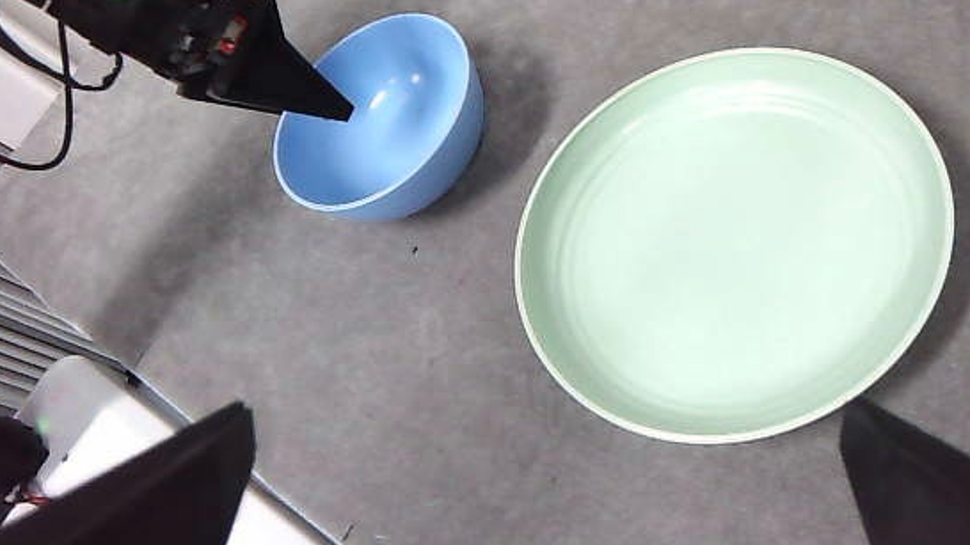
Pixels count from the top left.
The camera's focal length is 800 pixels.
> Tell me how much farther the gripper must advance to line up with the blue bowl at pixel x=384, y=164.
38.5 cm.
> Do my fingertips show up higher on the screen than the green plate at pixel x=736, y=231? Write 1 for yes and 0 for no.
0.
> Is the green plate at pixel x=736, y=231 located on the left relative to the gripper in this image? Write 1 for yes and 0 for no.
0
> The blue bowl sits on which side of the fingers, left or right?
Going by the photo, left.
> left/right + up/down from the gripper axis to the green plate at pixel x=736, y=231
The gripper should go 9.0 cm to the right and 6.6 cm down.
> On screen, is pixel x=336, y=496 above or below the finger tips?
Pixel x=336, y=496 appears below the finger tips in the image.
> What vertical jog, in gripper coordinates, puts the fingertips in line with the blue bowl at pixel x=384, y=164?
The up/down offset of the blue bowl at pixel x=384, y=164 from the tool axis, in the tool frame, is 7.0 cm down.
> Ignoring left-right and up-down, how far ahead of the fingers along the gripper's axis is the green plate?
About 25.5 cm along the axis.
